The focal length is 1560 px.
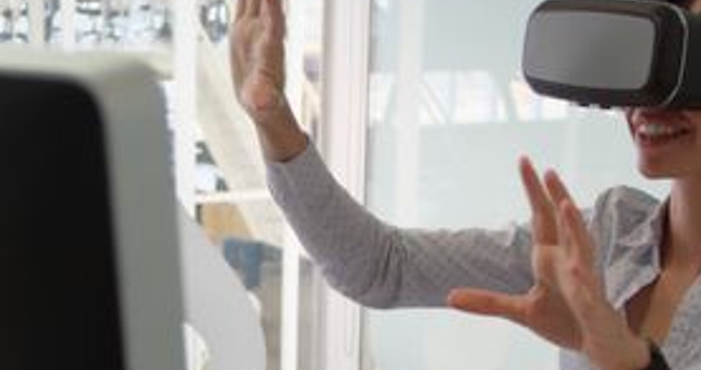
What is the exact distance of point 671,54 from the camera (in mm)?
1604

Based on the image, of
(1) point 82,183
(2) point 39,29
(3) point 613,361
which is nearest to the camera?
(1) point 82,183

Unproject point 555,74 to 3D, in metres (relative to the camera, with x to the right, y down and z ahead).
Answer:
(0.23, -0.12, 1.76)

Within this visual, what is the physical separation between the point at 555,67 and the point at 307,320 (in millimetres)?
2316

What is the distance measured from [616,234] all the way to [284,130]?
45cm

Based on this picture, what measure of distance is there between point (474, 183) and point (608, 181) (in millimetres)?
453

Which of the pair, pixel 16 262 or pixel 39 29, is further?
pixel 39 29

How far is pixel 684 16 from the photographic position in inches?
63.4

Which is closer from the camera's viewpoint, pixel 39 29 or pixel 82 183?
pixel 82 183

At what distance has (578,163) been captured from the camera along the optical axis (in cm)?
289

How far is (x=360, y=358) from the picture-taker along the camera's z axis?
3.74 metres

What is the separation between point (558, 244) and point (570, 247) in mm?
32

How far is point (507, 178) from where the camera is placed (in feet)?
10.2

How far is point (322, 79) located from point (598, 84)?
2.01 metres

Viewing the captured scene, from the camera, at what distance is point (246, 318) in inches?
110

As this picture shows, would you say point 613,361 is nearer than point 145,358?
No

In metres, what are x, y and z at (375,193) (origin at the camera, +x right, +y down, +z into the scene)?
(0.06, 0.02, 3.55)

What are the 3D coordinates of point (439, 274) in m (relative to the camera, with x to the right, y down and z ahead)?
(0.12, 0.12, 2.09)

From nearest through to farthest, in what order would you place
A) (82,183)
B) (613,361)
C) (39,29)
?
(82,183) → (613,361) → (39,29)

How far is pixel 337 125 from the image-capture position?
3638 millimetres

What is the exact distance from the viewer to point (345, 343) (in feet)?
12.3

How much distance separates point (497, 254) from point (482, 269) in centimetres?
4

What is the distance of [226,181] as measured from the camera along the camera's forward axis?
401 centimetres
